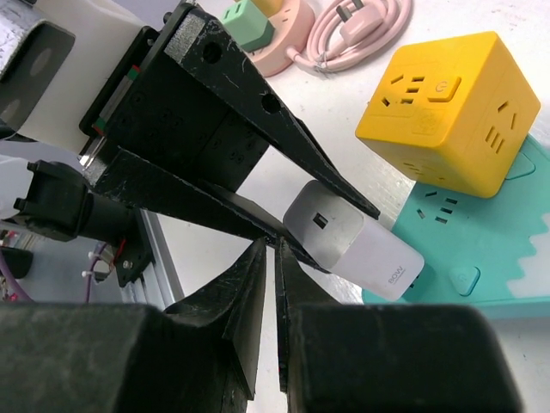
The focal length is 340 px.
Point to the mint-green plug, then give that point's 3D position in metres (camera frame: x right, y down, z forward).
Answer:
[249, 24], at (-0.034, -0.189, 0.352)

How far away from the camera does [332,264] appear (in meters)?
0.151

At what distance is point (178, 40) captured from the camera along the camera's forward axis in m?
0.121

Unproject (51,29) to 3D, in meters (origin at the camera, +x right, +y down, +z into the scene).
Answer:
(-0.068, -0.051, 0.098)

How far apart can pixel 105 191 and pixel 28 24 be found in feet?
0.194

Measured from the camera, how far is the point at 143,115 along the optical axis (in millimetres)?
134

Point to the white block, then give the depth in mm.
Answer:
[362, 245], 150 mm

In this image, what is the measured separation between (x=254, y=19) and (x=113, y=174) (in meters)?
0.292

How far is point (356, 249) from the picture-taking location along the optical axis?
149 mm

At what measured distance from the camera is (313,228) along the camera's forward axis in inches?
6.69

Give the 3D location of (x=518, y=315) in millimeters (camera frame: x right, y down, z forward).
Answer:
(111, 52, 157)

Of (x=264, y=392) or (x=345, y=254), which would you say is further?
(x=264, y=392)

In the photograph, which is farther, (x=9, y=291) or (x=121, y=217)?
(x=9, y=291)

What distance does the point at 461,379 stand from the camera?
0.096 ft

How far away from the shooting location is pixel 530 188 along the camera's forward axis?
0.167 m

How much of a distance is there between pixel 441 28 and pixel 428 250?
194 mm

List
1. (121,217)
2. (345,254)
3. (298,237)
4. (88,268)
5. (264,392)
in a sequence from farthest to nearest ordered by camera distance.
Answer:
(88,268) → (121,217) → (264,392) → (298,237) → (345,254)

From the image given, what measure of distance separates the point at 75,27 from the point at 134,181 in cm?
5.6

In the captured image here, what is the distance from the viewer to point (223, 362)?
0.076 m
